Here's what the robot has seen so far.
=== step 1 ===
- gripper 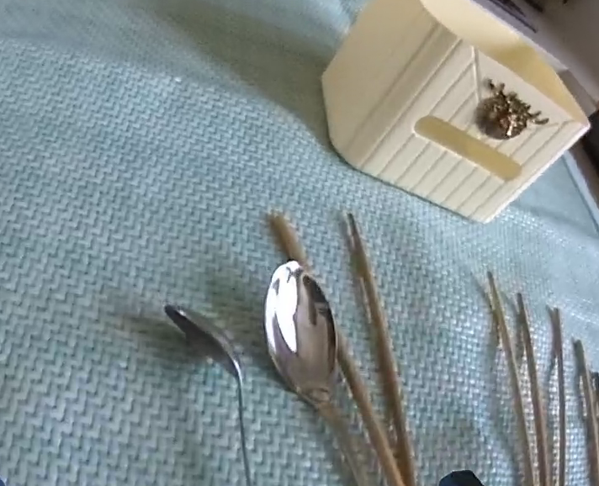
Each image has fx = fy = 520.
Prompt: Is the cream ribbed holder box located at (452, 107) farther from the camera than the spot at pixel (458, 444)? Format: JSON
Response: {"value": true}

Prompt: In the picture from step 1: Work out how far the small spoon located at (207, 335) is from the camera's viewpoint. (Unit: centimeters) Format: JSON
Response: {"value_cm": 23}

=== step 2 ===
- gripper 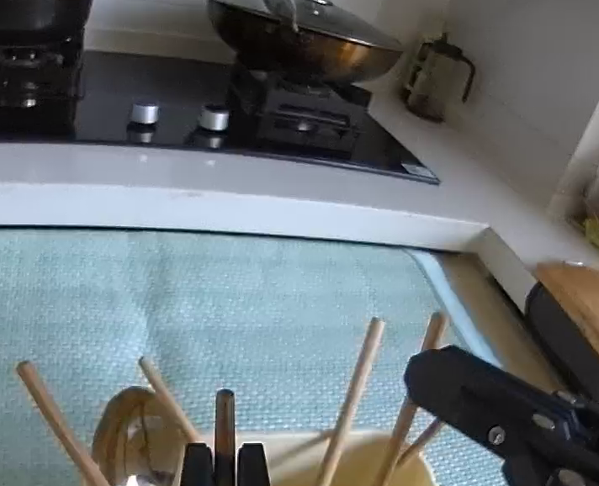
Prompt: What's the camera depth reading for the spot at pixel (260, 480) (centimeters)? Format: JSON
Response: {"value_cm": 10}

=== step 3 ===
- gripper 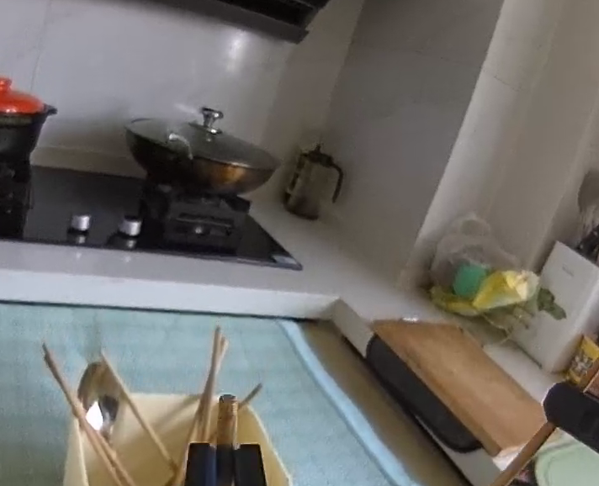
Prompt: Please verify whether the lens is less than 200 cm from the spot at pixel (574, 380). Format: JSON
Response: {"value": true}

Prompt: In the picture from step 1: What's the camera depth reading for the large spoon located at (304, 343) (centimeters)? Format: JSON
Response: {"value_cm": 24}

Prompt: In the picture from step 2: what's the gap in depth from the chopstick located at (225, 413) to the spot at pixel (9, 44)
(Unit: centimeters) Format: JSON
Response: {"value_cm": 46}

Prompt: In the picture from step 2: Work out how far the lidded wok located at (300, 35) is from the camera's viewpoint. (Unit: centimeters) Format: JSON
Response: {"value_cm": 65}

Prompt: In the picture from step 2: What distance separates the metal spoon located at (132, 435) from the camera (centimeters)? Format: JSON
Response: {"value_cm": 18}

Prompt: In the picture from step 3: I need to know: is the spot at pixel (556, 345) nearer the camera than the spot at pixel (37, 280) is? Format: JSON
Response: {"value": false}

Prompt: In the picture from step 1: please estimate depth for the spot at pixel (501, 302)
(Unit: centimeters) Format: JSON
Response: {"value_cm": 36}

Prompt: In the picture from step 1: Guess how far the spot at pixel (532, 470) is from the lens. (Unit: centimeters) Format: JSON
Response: {"value_cm": 28}

